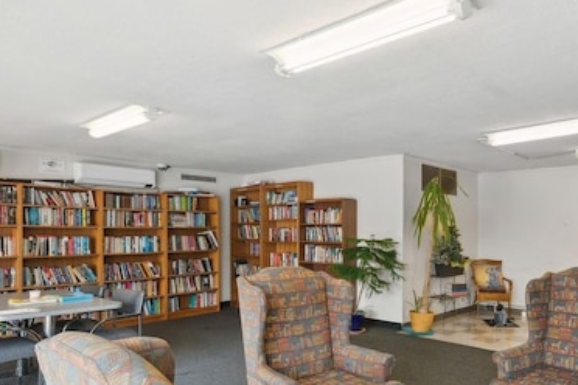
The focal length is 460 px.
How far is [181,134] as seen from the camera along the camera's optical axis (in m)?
5.21

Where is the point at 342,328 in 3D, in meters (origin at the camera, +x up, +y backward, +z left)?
(-0.91, -2.97, -0.37)

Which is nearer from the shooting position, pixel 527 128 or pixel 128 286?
pixel 527 128

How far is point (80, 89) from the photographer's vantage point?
3.73 m

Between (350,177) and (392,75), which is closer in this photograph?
(392,75)

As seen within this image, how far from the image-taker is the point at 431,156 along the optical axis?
6107mm

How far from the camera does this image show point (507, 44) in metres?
2.44

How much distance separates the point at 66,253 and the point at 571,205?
7.29 metres

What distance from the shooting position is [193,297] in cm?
774

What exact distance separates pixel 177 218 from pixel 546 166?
19.5ft

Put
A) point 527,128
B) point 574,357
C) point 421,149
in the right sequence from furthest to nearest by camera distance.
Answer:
point 421,149 → point 527,128 → point 574,357

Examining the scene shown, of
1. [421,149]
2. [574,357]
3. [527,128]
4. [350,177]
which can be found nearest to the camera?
[574,357]

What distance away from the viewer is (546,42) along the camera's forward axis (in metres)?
2.39

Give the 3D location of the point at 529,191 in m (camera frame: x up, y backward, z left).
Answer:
(0.02, -6.94, -3.94)

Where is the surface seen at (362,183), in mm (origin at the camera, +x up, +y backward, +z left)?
(115, -6549, -1100)

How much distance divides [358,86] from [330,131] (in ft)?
4.95

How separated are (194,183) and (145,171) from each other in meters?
1.06

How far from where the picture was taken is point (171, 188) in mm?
7830

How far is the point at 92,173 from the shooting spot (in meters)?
6.70

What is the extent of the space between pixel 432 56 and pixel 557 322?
1987 mm

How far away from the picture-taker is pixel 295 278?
302 centimetres

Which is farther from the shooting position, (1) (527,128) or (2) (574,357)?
(1) (527,128)

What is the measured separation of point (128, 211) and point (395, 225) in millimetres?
3964
